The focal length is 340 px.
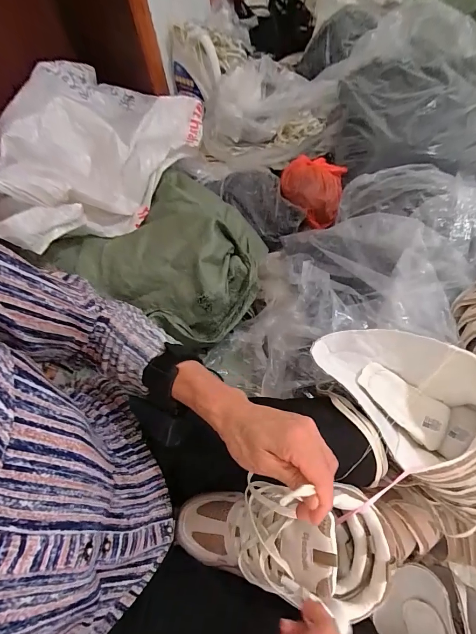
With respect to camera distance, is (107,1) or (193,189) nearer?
(193,189)

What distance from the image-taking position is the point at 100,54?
48.17 inches

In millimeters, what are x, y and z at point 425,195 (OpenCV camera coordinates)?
(462, -281, 861)

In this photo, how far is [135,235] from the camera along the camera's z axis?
0.838 metres

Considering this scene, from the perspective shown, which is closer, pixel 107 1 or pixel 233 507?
pixel 233 507

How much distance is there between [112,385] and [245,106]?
1123 millimetres

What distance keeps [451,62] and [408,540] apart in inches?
52.28

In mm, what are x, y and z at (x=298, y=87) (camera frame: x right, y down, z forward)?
(208, -714, 1244)

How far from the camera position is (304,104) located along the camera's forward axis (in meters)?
1.217

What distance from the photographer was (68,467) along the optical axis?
0.234 m

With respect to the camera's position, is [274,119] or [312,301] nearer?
[312,301]

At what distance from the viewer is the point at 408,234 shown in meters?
0.806

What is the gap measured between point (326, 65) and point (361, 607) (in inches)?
59.98

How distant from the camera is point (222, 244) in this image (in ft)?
2.655

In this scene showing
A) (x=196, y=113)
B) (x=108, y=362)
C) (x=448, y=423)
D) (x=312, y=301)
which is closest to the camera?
(x=108, y=362)

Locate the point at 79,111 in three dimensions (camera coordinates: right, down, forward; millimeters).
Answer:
(-355, -452, 929)

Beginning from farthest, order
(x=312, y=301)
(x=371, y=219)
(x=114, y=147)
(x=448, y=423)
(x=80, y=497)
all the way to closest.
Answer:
1. (x=114, y=147)
2. (x=371, y=219)
3. (x=312, y=301)
4. (x=448, y=423)
5. (x=80, y=497)

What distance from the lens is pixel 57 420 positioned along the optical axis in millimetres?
236

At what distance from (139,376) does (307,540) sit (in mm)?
231

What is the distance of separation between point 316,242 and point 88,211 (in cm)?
55.2

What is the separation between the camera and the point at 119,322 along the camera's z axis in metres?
0.366

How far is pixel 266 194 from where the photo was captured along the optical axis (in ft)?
3.375

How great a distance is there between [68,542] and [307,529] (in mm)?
206
